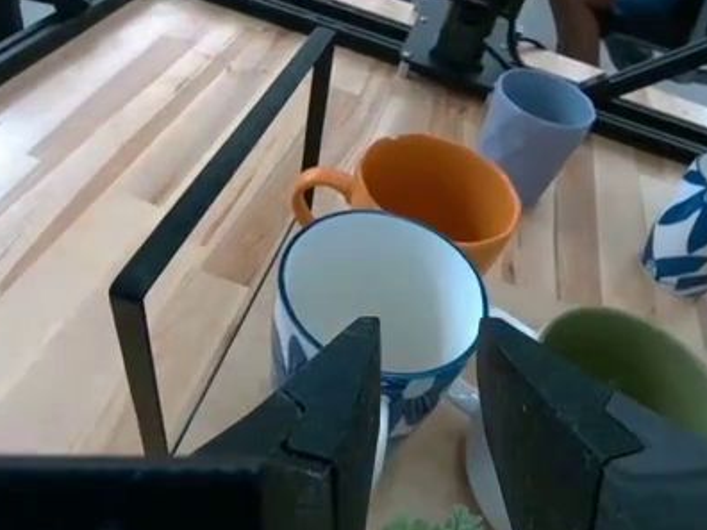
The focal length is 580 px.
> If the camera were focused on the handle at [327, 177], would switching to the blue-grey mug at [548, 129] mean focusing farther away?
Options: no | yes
yes
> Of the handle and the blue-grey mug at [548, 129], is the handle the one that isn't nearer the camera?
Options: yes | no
no
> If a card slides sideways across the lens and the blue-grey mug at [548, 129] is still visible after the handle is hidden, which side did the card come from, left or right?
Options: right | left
left
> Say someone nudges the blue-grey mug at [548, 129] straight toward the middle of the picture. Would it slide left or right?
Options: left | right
left
